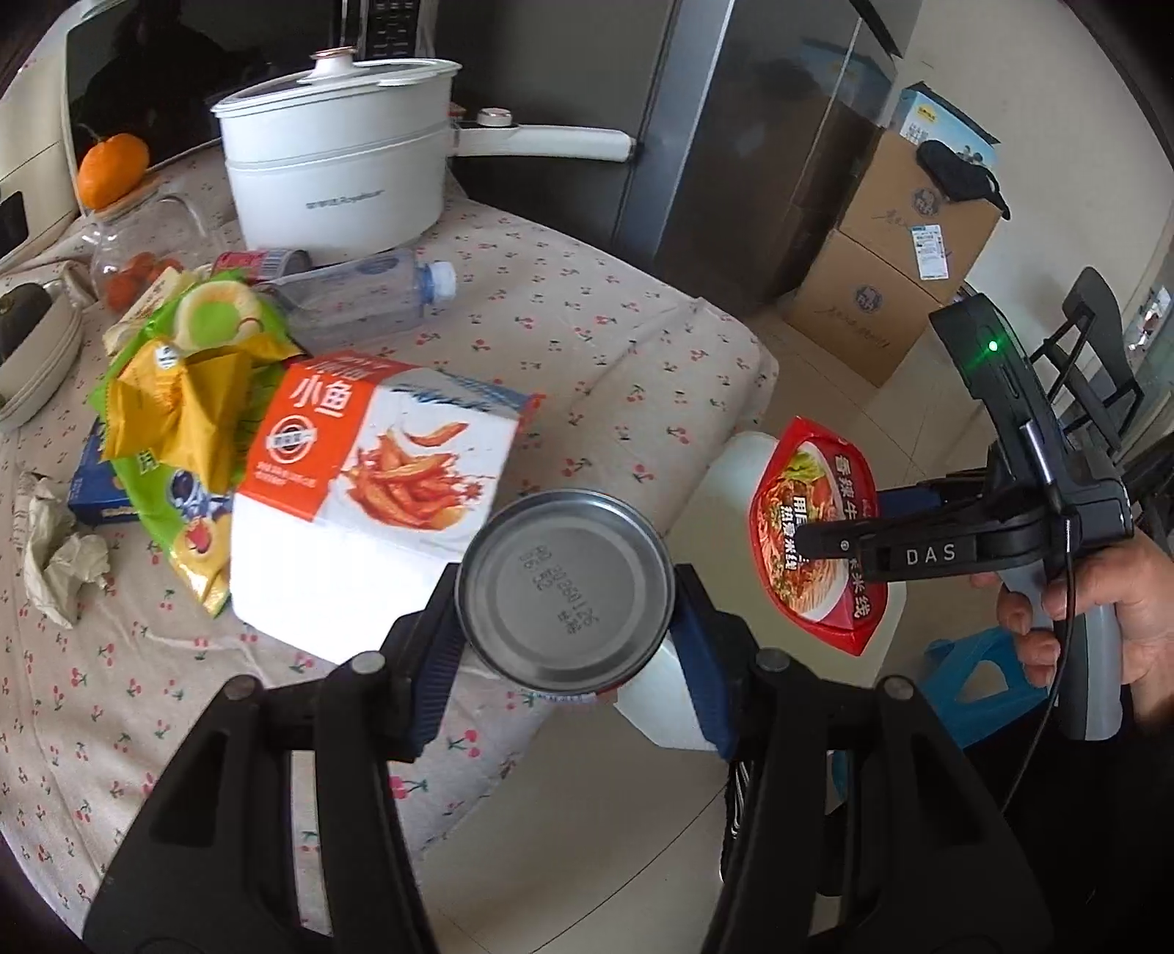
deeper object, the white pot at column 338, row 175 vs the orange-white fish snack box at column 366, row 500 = white pot
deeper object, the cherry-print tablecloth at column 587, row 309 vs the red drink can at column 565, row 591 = cherry-print tablecloth
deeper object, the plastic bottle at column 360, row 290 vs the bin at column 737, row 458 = bin
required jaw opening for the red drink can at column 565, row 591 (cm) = 5.0
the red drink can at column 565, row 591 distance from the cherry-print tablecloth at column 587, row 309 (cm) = 29.8
